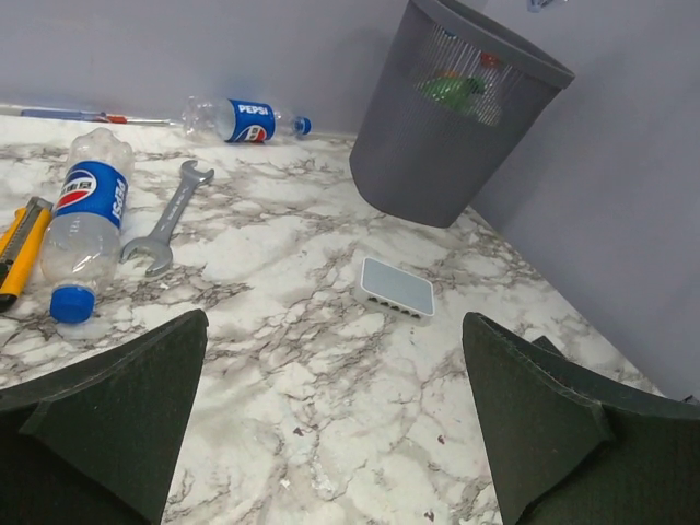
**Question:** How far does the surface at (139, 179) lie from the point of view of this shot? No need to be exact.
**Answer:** 0.53 meters

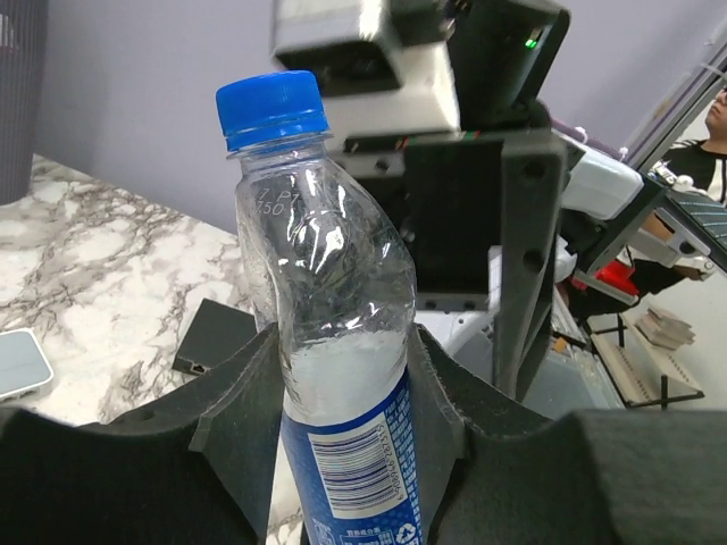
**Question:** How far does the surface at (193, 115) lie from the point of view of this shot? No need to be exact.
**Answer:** 0.66 meters

